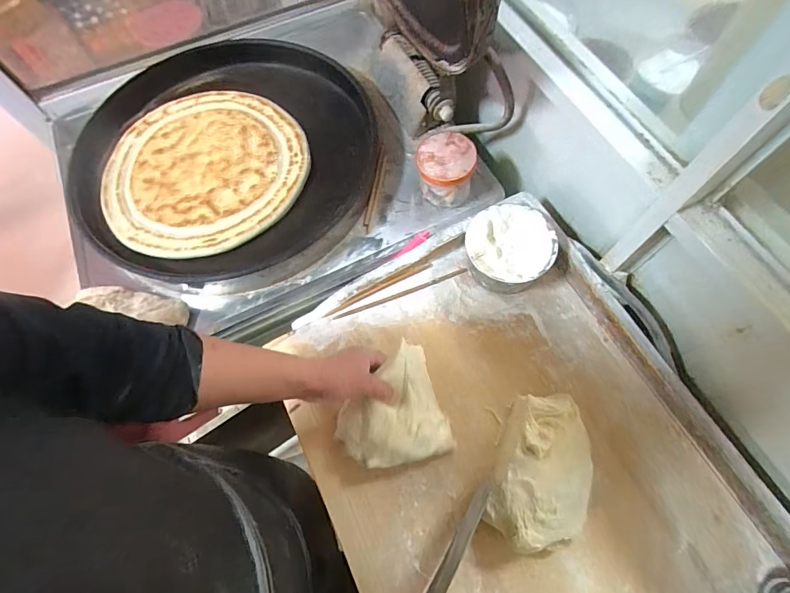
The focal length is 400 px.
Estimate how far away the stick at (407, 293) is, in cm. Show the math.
Opposite edges: (334, 318), (467, 269)
Physical size ≈ 23.4 cm
Apparent size = √((467 − 334)² + (318 − 269)²) = 142 px
Depth = focal length × physical size ÷ apparent size = 400 × 23.4 ÷ 142 = 65.9 cm
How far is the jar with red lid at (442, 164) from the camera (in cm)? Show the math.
Opposite edges: (446, 131), (446, 207)
Physical size ≈ 13.0 cm
Apparent size = 207 − 131 = 76 px
Depth = focal length × physical size ÷ apparent size = 400 × 13.0 ÷ 76 = 68.4 cm
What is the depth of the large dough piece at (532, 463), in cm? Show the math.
Opposite edges: (560, 394), (527, 553)
Physical size ≈ 20.9 cm
Apparent size = √((560 − 527)² + (553 − 394)²) = 162 px
Depth = focal length × physical size ÷ apparent size = 400 × 20.9 ÷ 162 = 51.6 cm
